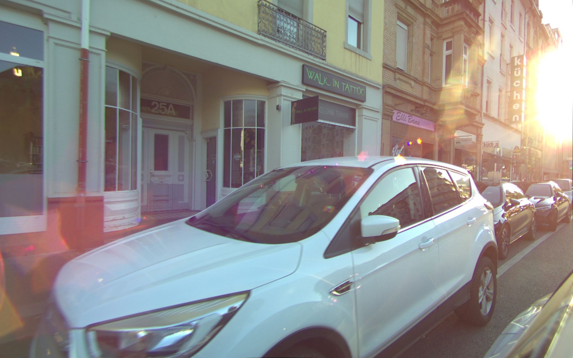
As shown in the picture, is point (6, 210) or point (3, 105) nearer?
point (6, 210)

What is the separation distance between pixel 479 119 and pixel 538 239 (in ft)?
40.7

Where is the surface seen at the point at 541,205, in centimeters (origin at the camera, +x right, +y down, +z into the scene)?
(744, 82, 851)

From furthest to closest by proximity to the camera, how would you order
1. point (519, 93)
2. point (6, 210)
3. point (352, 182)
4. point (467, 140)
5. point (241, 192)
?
point (519, 93) → point (467, 140) → point (6, 210) → point (241, 192) → point (352, 182)

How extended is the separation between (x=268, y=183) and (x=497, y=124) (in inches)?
911

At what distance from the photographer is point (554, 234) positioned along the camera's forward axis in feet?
25.8

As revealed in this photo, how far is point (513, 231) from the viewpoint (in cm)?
586

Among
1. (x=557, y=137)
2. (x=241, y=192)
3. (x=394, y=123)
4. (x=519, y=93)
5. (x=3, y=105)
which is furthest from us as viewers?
(x=557, y=137)

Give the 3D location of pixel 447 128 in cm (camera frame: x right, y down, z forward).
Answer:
(807, -220, 1451)

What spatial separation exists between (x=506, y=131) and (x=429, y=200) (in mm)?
24593

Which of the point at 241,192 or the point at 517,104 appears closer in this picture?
the point at 241,192

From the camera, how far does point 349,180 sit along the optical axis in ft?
7.03

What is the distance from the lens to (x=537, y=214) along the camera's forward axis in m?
7.47

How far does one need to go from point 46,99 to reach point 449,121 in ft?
50.2

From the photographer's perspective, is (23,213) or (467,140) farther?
(467,140)

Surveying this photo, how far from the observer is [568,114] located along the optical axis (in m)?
47.3

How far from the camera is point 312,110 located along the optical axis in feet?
24.2

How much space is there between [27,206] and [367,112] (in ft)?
30.4

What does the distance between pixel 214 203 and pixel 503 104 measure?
2582 cm

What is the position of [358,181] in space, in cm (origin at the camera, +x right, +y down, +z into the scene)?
(52, 4, 205)

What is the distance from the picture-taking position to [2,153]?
8.06 meters

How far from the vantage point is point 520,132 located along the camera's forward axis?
2489cm

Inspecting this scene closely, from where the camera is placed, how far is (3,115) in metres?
8.03
